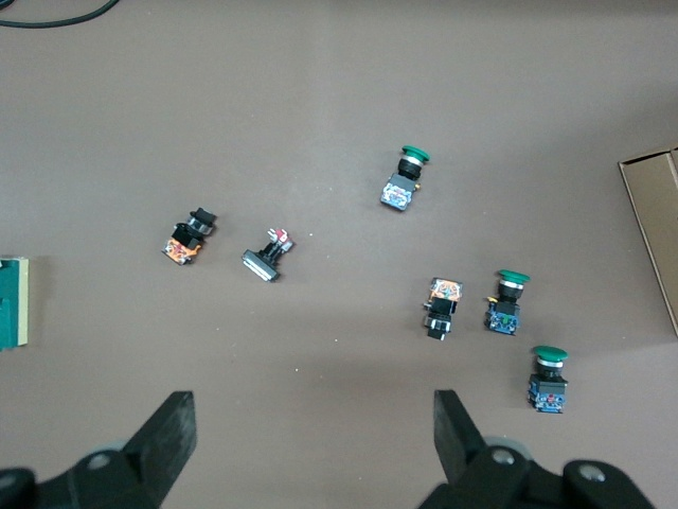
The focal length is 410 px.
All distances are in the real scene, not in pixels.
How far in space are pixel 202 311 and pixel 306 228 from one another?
0.18 meters

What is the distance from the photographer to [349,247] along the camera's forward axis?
21.62 inches

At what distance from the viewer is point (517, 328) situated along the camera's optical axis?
538 millimetres

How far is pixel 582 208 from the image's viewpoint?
0.53 meters

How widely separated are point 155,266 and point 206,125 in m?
0.21

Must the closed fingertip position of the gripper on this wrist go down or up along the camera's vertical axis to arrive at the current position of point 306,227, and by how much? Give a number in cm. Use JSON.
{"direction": "up", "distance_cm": 9.8}

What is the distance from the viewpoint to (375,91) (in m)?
0.55

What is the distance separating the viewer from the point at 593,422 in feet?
1.76

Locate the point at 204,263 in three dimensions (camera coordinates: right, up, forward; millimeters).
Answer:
(-187, -10, 560)

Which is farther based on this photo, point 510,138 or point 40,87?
point 40,87

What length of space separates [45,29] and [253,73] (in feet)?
1.00

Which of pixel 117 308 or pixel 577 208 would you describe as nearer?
pixel 577 208

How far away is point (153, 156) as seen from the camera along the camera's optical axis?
0.56 m

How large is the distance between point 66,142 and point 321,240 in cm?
38.6

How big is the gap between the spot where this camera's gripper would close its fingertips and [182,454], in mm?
51

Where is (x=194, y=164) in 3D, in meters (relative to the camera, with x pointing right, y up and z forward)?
(-0.202, 0.125, 0.560)

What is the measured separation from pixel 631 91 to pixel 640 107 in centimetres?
2.3

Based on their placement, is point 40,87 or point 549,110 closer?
point 549,110

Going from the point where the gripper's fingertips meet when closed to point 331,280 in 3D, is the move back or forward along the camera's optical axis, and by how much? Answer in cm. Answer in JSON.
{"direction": "forward", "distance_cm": 38.7}

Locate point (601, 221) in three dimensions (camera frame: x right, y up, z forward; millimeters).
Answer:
(339, 46, 531)

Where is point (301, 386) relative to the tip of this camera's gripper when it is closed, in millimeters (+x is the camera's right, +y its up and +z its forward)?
(-44, -117, 391)

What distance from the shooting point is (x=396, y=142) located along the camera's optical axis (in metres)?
0.54

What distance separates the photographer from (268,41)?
1.812ft

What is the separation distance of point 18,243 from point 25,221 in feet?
0.11

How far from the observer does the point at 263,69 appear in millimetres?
553
